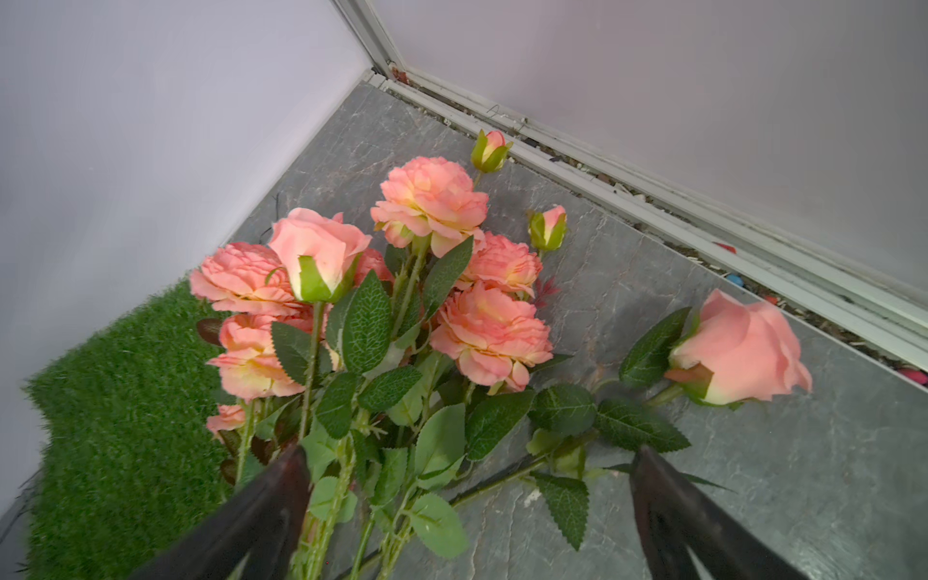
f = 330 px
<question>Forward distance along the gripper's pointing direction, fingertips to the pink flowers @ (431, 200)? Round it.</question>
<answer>Around 13 centimetres forward.</answer>
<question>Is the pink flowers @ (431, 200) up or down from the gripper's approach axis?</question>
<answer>It's up in the gripper's frame.</answer>
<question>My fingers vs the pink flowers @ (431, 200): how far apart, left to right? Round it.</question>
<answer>Probably 2 centimetres left.</answer>
